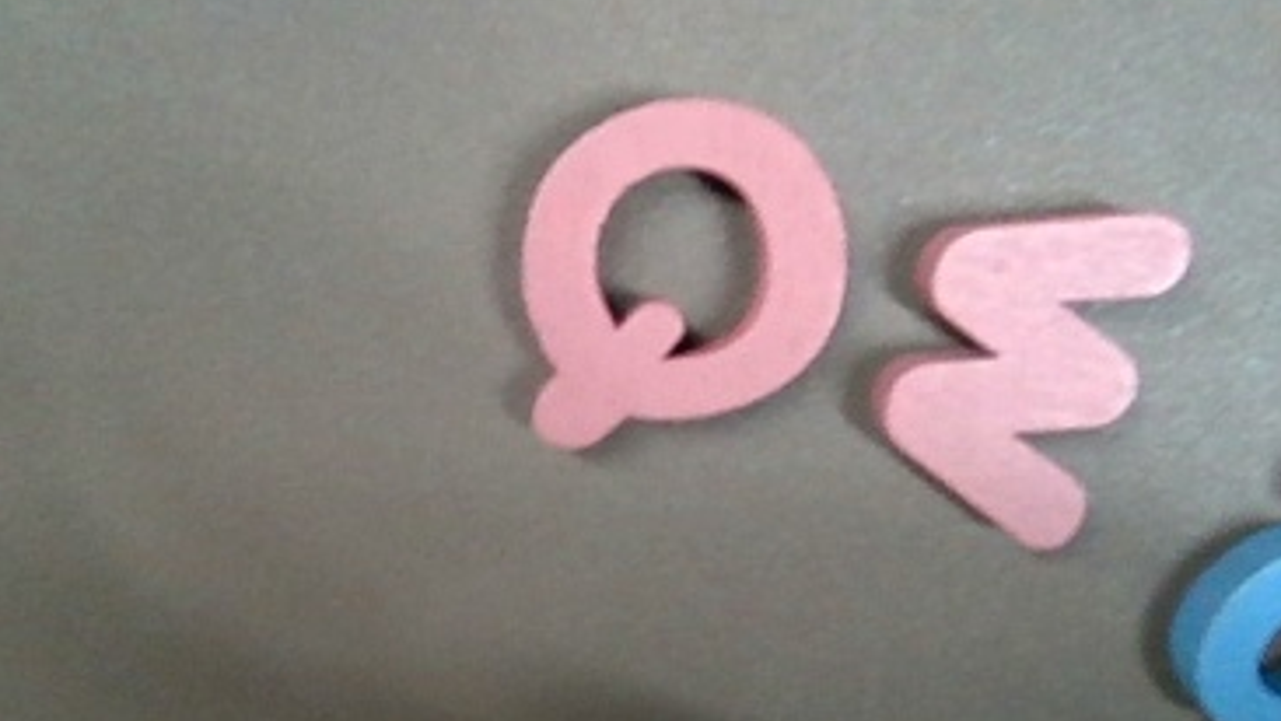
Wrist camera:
How far should the jaws open to grab the pink Q-shaped letter at (621, 372)?
=> Around 3.2cm across.
What's the camera's distance to the pink Q-shaped letter at (621, 372)?
=> That's 13.8cm.
